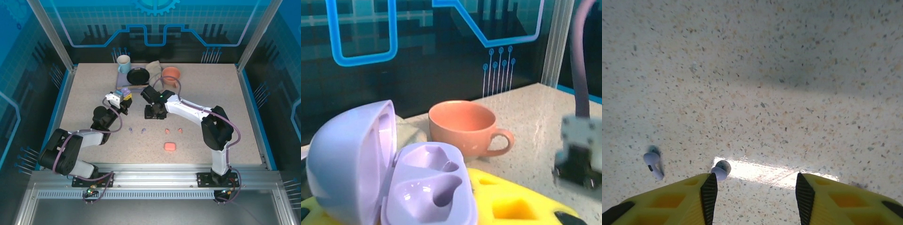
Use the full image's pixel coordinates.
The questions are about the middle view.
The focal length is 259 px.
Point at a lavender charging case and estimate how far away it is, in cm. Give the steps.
Pixel: (426, 191)
Edge pixels: (307, 173), (467, 173)
Span in the image = 467 − 307 = 160 px
Real span ≈ 3.9 cm
Depth = focal length × real span / span in the image = 259 × 3.9 / 160 = 6.3 cm
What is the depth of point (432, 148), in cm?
8.3
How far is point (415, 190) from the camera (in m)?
0.063
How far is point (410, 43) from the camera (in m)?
0.555
